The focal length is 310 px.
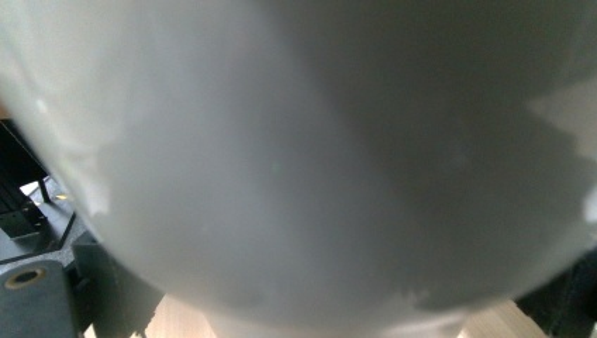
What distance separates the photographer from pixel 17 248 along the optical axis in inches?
44.68

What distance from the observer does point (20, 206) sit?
1.129m
